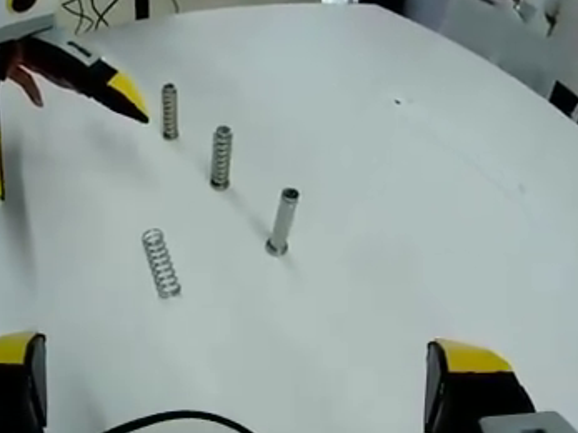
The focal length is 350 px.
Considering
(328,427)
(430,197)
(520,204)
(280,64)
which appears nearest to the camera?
(328,427)

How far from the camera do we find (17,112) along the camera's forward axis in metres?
0.331

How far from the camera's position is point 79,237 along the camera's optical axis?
23.9cm

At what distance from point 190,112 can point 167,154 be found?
0.264 ft

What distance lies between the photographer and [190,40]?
1.757 ft

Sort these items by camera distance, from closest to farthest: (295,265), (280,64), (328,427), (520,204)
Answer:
(328,427), (295,265), (520,204), (280,64)

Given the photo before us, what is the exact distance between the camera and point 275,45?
0.565 meters

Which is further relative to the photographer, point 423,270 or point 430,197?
point 430,197

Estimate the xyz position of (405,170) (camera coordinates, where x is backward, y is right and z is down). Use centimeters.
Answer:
(-37.3, 13.0, -4.8)

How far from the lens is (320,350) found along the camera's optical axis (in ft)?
0.724

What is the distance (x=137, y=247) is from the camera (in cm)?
24.5

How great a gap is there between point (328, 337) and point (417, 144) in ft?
0.943

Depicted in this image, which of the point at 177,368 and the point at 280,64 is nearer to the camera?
the point at 177,368

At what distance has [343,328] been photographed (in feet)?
0.769

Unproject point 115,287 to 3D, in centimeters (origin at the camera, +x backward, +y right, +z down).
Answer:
(-21.9, -11.7, 5.1)

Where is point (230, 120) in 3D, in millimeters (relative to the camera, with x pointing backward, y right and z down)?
(-378, -63, -106)

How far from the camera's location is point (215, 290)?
23.6cm

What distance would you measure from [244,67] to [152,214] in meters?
0.308

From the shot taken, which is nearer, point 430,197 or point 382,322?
point 382,322

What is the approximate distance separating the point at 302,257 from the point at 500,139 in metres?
0.432

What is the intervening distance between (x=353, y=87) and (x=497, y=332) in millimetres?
385

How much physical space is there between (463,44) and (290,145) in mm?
954

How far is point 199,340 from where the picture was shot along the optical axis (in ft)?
0.686
